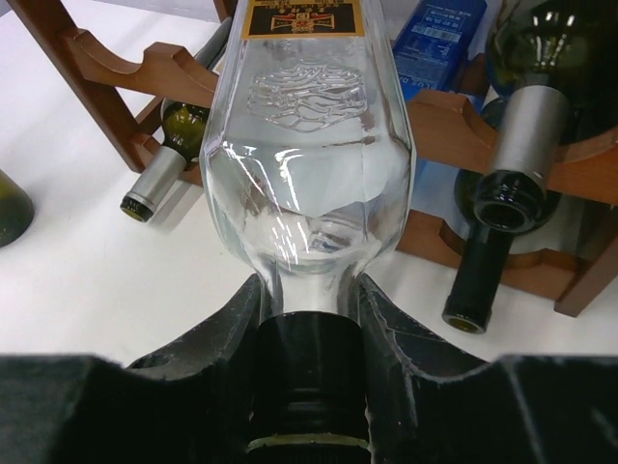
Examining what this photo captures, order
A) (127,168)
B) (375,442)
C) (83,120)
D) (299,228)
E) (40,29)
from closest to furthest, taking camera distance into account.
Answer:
(375,442)
(299,228)
(40,29)
(127,168)
(83,120)

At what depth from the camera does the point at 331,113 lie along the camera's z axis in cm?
13.4

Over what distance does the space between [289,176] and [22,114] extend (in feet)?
1.83

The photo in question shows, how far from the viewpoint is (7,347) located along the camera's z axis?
0.35 metres

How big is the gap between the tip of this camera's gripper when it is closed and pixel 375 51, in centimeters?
8.6

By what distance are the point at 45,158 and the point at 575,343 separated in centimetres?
54.5

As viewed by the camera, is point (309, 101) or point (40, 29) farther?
point (40, 29)

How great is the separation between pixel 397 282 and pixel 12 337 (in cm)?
32.3

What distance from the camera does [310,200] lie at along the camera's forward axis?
0.13 meters

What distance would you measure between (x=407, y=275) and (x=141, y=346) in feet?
0.71

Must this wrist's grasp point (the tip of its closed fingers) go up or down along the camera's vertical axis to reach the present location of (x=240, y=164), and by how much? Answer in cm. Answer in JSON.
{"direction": "up", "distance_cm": 3.8}

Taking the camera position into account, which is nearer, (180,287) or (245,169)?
(245,169)

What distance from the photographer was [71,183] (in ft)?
1.47

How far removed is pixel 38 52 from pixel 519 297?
70.9 centimetres

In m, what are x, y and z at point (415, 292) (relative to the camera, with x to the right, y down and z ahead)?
(0.082, 0.046, 0.319)

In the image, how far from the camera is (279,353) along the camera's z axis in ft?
0.35

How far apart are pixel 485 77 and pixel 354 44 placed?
30.0 centimetres

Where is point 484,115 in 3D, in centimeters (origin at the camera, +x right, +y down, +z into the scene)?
(13.6, -9.0, 32.2)

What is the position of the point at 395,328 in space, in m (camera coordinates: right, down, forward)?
(0.019, 0.021, 0.092)

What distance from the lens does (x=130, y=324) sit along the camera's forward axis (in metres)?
0.34

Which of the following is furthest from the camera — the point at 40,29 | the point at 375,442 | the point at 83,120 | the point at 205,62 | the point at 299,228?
the point at 83,120

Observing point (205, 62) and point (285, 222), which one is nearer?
point (285, 222)

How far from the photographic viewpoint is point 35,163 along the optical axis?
0.47 m

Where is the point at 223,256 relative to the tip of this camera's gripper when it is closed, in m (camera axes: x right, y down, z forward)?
(-0.075, 0.004, 0.215)

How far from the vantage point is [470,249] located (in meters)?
0.29

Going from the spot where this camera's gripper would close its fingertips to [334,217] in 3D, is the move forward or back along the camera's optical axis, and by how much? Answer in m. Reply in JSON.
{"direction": "back", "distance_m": 0.023}

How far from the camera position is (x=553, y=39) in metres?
0.20
